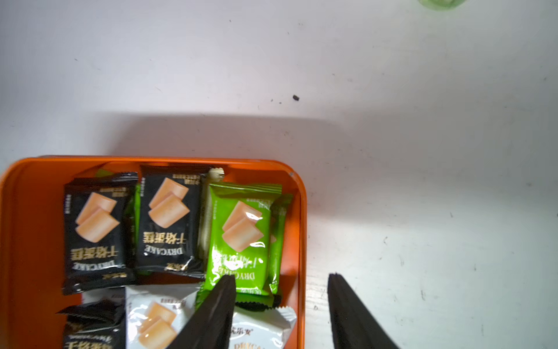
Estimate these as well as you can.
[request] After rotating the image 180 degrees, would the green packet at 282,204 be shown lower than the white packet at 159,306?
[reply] Yes.
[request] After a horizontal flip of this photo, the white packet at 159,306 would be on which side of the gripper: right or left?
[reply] Right.
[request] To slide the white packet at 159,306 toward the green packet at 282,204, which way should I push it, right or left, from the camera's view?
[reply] Right.
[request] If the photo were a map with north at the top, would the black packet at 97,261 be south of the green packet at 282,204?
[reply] Yes.
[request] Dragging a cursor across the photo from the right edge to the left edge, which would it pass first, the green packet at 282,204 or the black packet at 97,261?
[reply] The green packet.
